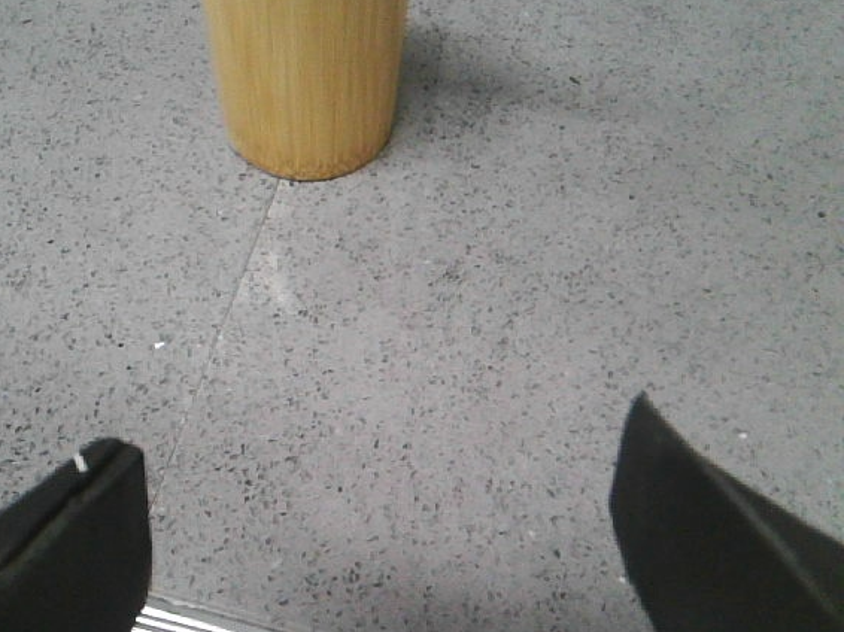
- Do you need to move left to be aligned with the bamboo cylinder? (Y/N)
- Y
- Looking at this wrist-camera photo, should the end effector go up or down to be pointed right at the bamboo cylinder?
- Looks like up.
